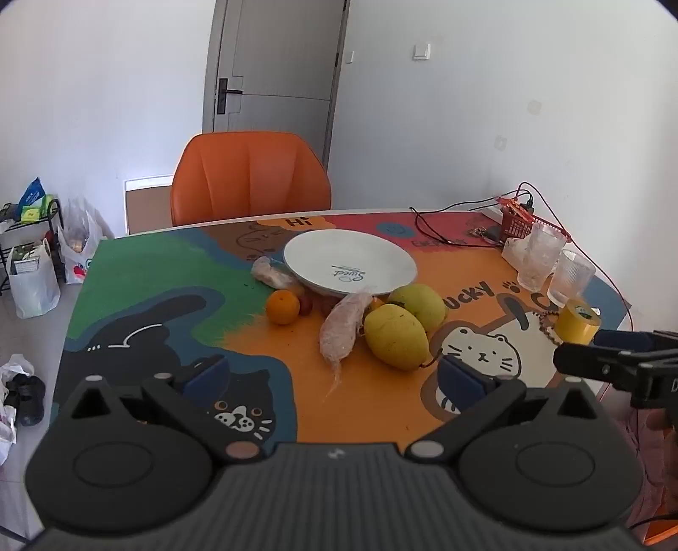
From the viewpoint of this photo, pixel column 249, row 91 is 5.4 feet away.
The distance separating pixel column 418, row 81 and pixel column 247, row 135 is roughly 3.0 feet.
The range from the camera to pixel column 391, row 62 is 4.5 feet.
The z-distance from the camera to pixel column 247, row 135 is 2.9 feet.
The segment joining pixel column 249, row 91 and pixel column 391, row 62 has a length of 2.9 feet.
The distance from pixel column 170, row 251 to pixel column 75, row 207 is 4.9 feet.
